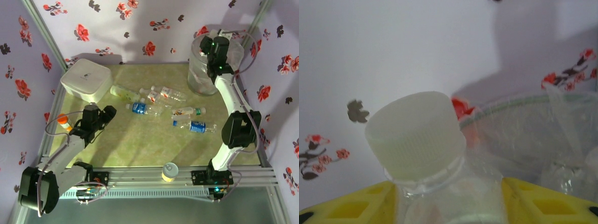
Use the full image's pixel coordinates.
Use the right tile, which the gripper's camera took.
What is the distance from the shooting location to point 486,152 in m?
0.283

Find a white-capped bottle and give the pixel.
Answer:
[416,134]

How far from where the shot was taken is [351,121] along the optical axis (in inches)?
12.31

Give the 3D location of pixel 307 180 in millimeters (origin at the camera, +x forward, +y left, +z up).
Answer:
(349, 255, -124)

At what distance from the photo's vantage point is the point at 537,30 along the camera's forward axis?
0.986 ft

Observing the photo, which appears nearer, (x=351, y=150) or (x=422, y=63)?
(x=422, y=63)

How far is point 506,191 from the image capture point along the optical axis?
85 millimetres

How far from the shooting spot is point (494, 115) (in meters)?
0.262

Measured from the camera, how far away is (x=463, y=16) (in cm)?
27.0

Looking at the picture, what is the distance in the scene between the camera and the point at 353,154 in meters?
0.342

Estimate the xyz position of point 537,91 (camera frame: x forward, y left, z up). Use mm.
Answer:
(355, -160, 37)

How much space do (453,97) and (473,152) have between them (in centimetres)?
10.0

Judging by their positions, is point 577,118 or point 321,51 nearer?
point 577,118

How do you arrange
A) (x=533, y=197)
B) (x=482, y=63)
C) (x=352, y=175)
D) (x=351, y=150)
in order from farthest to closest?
(x=352, y=175), (x=351, y=150), (x=482, y=63), (x=533, y=197)

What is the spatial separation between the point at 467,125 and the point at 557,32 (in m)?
0.210

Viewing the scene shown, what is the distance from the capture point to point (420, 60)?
28.8 cm

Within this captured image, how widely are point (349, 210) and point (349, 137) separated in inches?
11.19

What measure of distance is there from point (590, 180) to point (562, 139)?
0.187 feet
